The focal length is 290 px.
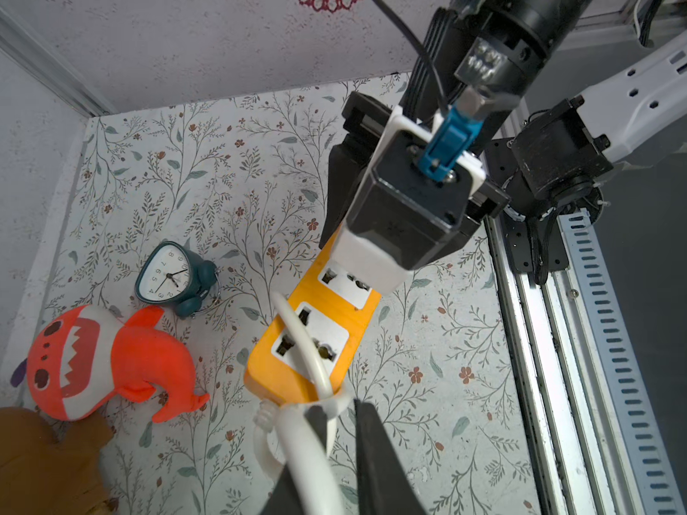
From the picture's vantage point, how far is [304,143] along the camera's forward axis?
50.2cm

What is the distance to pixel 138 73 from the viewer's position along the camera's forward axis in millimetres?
565

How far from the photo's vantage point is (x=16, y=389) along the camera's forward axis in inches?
17.27

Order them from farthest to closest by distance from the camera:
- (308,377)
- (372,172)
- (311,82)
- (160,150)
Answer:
(311,82) → (160,150) → (308,377) → (372,172)

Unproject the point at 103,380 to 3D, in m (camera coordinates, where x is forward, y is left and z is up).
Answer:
(0.346, 0.283, -0.136)

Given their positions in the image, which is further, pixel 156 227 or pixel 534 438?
pixel 156 227

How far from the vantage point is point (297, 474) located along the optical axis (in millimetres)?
62

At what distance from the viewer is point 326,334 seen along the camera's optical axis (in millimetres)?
146

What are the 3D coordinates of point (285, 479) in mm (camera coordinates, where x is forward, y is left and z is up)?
(62, 12, -44)

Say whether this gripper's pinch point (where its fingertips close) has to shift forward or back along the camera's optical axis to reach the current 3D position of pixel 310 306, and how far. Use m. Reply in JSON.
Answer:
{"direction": "forward", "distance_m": 0.057}

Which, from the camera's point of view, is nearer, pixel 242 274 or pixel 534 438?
pixel 534 438

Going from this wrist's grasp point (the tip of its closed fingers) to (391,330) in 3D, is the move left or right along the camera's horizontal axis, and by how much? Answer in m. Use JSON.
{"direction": "right", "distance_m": 0.063}

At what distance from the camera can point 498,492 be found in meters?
0.326

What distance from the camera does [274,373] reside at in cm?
12.7

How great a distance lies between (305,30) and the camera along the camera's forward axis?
1.634 feet

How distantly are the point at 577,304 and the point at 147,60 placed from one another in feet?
2.628

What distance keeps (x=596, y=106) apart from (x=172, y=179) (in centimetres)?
60.2

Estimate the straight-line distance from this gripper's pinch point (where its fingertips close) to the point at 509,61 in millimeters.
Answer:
170

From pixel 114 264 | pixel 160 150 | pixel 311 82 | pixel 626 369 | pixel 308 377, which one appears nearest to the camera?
pixel 308 377

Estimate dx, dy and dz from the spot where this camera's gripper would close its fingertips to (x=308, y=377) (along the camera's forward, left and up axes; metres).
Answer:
(0.031, 0.017, 0.000)

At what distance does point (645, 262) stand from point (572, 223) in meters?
0.099

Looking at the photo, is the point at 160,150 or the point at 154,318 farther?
the point at 160,150

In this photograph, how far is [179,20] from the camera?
47.9 centimetres

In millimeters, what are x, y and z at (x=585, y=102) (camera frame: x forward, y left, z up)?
(286, -245, 147)

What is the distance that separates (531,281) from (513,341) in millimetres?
81

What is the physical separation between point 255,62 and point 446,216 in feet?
1.968

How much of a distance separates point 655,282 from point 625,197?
0.117 meters
